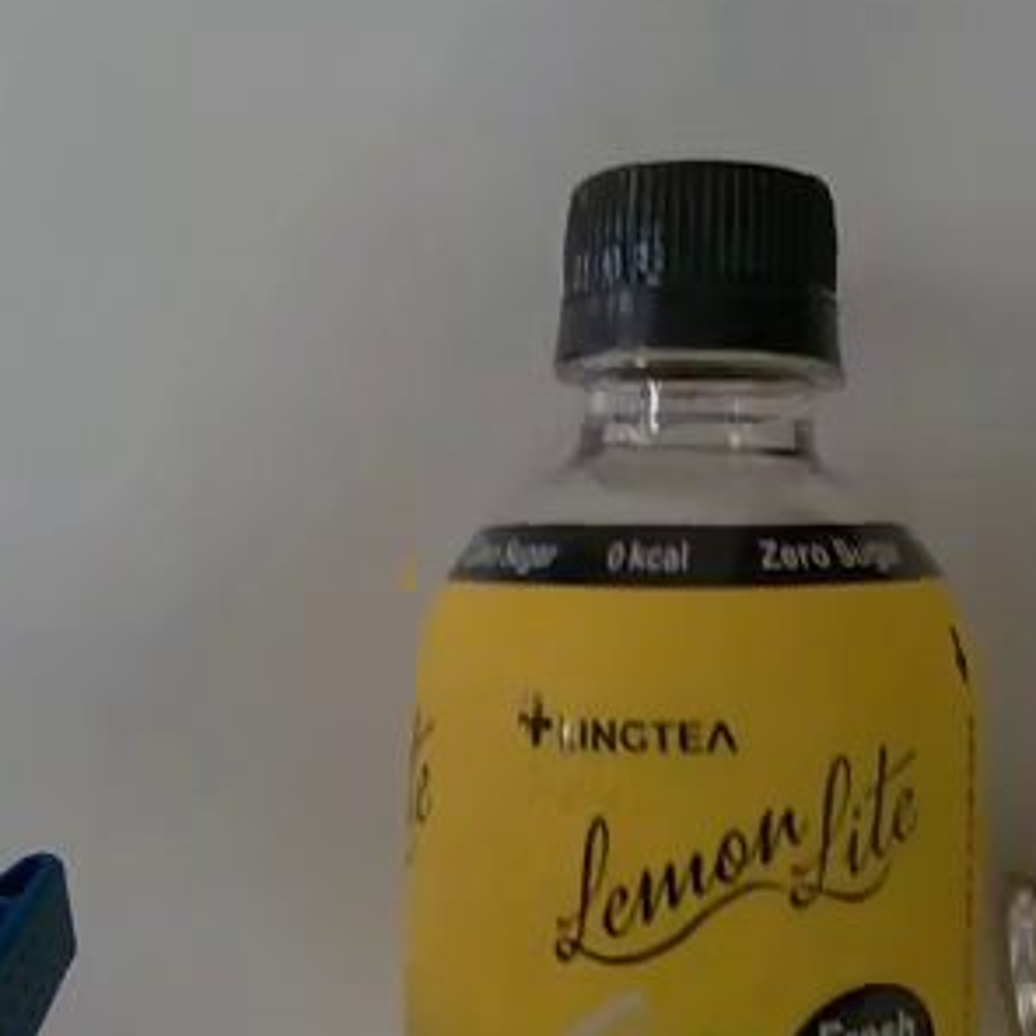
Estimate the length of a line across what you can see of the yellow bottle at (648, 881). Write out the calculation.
True size ≈ 5.8 cm
Edges: (409, 876), (979, 889)
Size in the image = √((979 − 409)² + (889 − 876)²) = 570 px
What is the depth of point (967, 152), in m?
0.185
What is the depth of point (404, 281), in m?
0.188
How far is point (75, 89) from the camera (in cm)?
19.0
